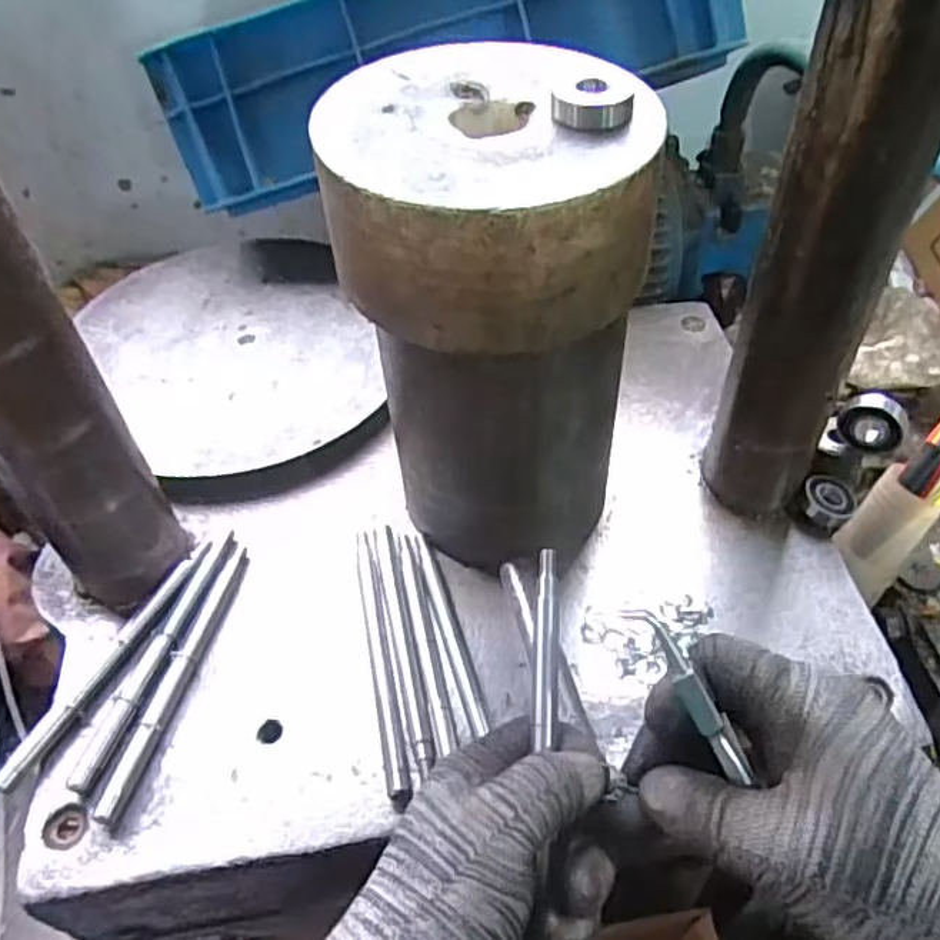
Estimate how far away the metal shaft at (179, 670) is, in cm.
43.9
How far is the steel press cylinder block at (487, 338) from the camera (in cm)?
42.3
